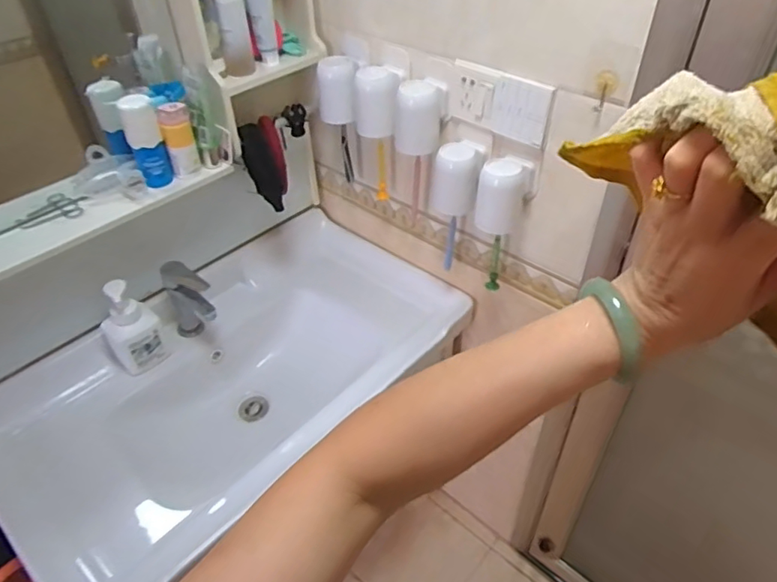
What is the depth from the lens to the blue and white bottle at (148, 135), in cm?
88.5
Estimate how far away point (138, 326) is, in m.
0.94
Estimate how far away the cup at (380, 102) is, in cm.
95.2
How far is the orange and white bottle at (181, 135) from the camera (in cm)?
91.1
